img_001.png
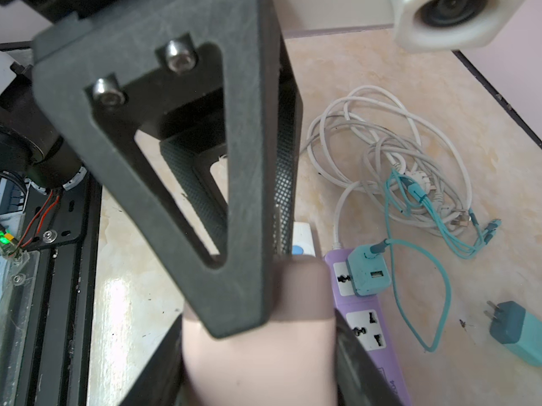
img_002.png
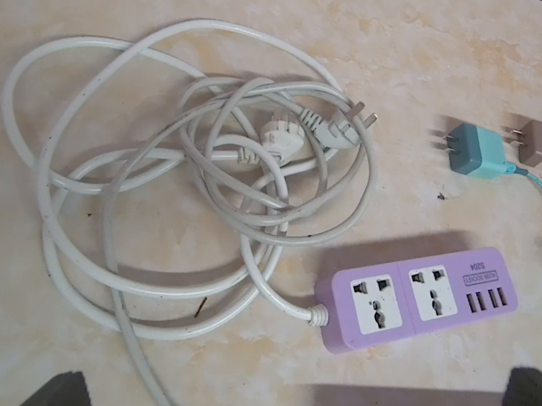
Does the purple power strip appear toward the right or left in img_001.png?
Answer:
right
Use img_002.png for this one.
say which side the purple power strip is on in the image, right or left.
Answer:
right
